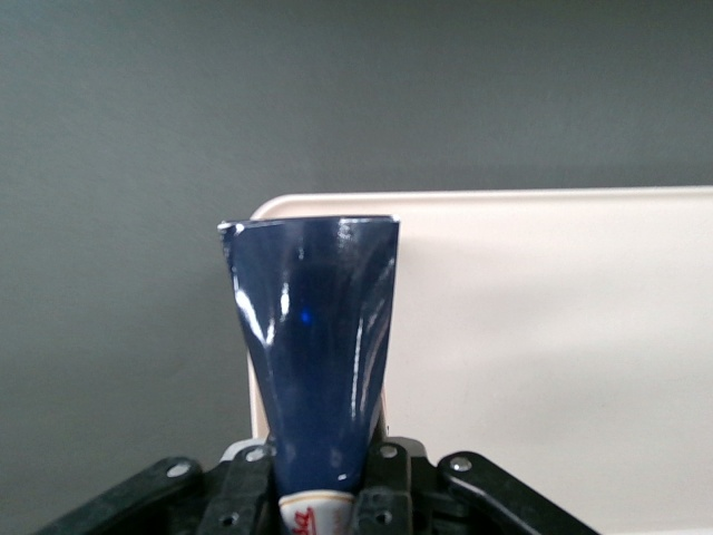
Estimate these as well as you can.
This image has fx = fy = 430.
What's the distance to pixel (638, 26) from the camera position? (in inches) about 11.0 inches
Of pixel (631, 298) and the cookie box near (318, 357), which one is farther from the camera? pixel (631, 298)
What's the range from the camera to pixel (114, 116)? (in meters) about 0.263 meters
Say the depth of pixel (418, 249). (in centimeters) about 28.1 centimeters
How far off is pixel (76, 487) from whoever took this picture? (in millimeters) about 279 millimeters
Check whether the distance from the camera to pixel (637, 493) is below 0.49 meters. yes
